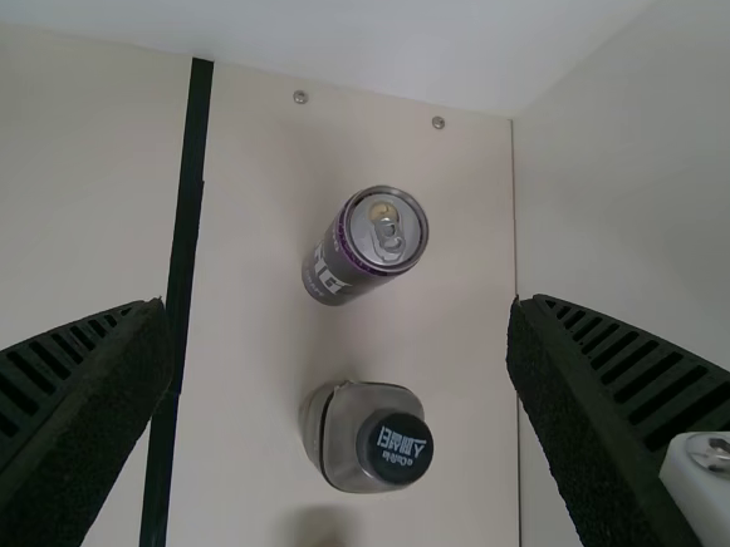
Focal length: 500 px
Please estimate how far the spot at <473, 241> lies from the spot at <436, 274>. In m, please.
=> 0.053 metres
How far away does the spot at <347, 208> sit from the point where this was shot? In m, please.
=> 0.295 metres
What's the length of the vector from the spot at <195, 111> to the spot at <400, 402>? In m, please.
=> 0.312 metres
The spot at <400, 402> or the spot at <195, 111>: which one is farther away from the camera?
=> the spot at <195, 111>
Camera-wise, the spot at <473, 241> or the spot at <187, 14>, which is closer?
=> the spot at <187, 14>
